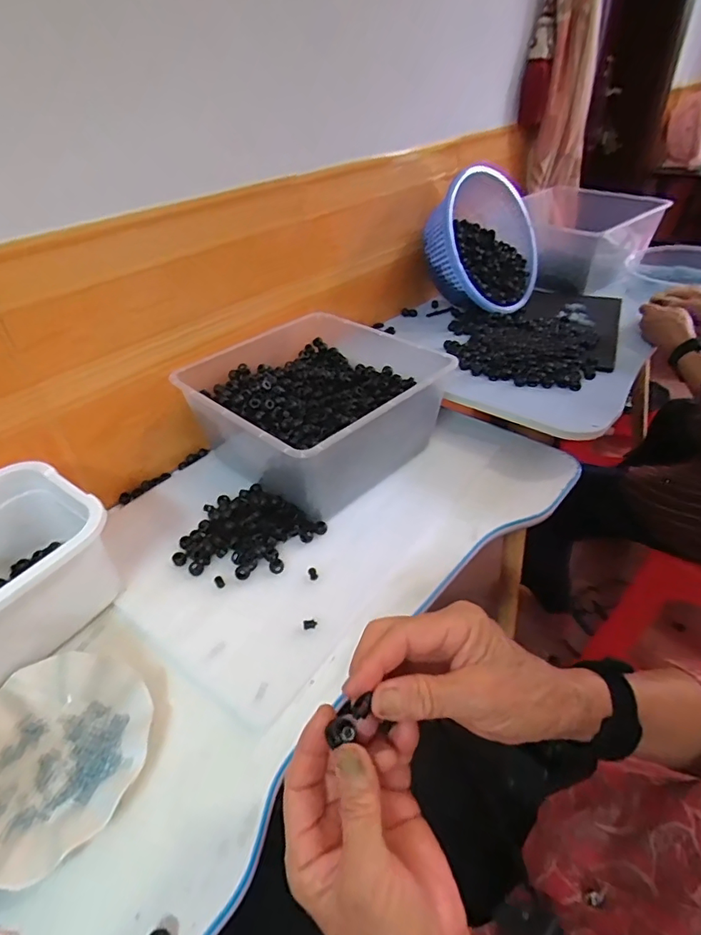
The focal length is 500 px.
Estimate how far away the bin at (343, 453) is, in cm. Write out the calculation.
Endpoints: (248, 478), (448, 355)
Actual size ~ 35.3 cm
Size in pixels = sqrt((448 - 248)**2 + (478 - 355)**2) = 235 px
Depth = focal length * actual size / size in pixels = 500 * 35.3 / 235 = 75.1 cm
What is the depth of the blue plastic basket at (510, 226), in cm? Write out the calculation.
Endpoints: (485, 164), (485, 311)
Actual size ~ 30.1 cm
Size in pixels = 311 - 164 = 147 px
Depth = focal length * actual size / size in pixels = 500 * 30.1 / 147 = 102.4 cm
